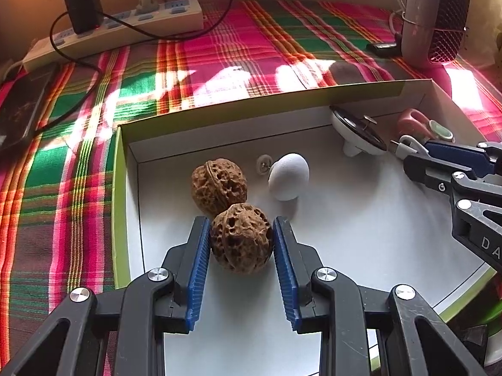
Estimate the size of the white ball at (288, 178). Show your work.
Physical size ≈ 2.5 cm
Edges: (288, 154), (288, 200)
Size in the image = 200 - 154 = 46 px
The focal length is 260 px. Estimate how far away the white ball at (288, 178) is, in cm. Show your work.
Distance = focal length * physical size / size in the image = 260 * 2.5 / 46 = 14.1 cm
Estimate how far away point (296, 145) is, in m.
0.171
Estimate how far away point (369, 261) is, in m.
0.121
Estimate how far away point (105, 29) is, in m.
0.271
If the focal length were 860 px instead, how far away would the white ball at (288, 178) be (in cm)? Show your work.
Distance = focal length * physical size / size in the image = 860 * 2.5 / 46 = 46.7 cm
